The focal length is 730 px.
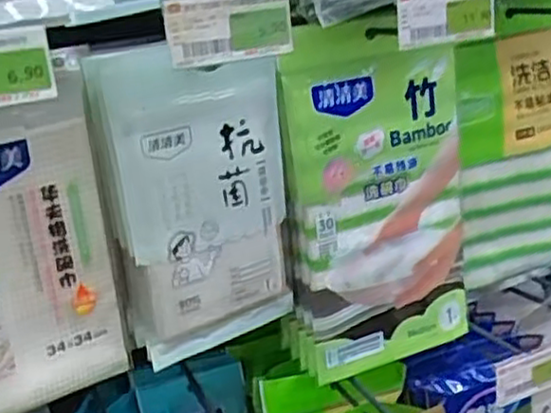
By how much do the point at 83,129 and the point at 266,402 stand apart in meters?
0.328

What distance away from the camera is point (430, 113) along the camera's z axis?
629 millimetres

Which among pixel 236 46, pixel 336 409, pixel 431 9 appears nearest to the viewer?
pixel 236 46

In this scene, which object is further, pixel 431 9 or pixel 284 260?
pixel 284 260

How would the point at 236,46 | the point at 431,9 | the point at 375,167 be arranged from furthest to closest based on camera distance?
the point at 375,167, the point at 431,9, the point at 236,46

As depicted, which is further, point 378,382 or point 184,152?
point 378,382

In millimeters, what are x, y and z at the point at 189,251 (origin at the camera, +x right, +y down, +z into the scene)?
(-67, 35, 565)

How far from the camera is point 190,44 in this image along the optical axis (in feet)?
1.414

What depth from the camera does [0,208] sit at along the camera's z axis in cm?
50.9

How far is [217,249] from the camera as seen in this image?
0.579 meters

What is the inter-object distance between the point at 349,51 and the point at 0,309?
0.330 meters

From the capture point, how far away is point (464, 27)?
0.503m

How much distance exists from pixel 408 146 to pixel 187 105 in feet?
0.667

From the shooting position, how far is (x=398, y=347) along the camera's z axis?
68.1 centimetres

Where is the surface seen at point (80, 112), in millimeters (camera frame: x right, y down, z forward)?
(-140, -68, 523)

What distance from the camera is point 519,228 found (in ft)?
2.543

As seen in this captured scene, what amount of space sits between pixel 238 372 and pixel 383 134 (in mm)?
302

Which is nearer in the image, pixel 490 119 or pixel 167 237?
pixel 167 237

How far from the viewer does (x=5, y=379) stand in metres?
0.540

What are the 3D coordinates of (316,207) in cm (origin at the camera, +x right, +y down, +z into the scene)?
(3.4, 0.1, 60.9)

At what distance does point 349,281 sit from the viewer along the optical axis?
0.644m

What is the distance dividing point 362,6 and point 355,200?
0.566ft
